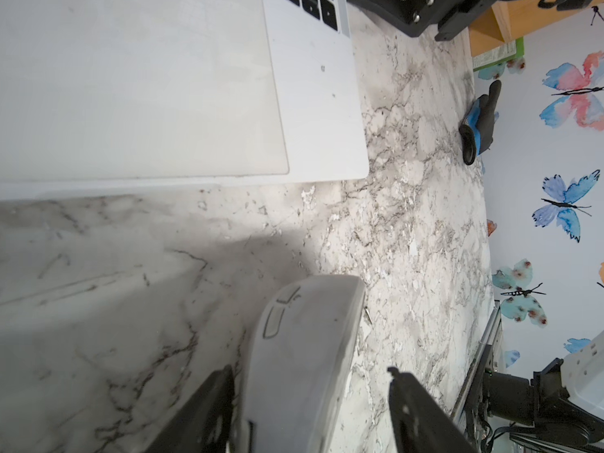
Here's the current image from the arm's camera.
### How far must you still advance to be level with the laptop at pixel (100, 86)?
3.3 cm

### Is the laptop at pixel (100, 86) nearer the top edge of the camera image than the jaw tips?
yes

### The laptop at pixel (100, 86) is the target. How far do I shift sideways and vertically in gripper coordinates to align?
6.5 cm to the left and 8.6 cm up

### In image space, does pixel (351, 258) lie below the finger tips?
no

